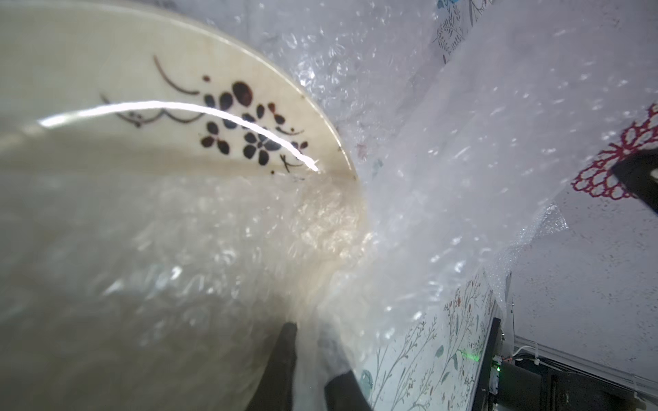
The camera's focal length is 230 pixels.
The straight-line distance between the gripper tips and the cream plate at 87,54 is 11 centimetres.
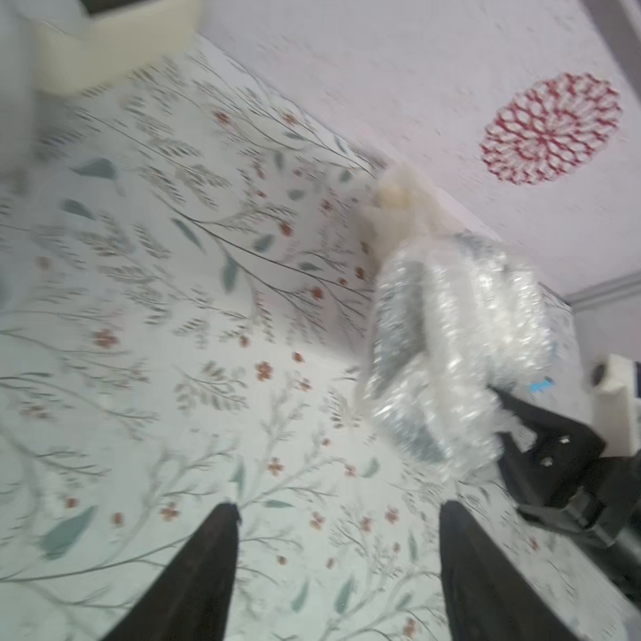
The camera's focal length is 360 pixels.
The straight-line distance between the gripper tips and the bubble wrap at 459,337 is 15 centimetres.
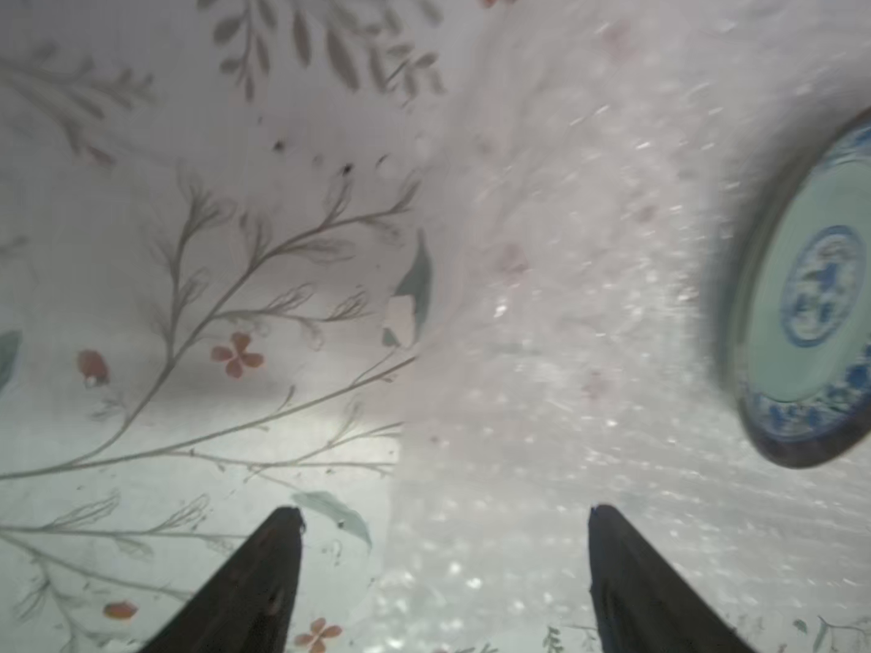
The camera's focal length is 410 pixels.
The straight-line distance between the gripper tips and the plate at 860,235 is 20 centimetres.
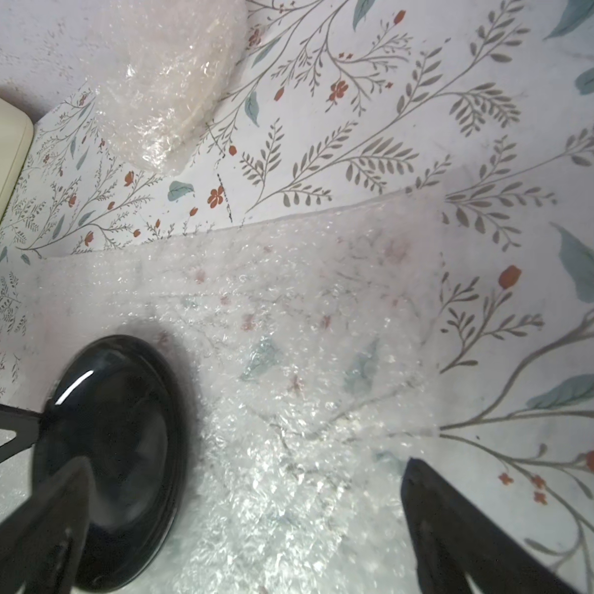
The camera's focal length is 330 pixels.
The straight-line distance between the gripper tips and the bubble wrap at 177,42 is 28 centimetres.
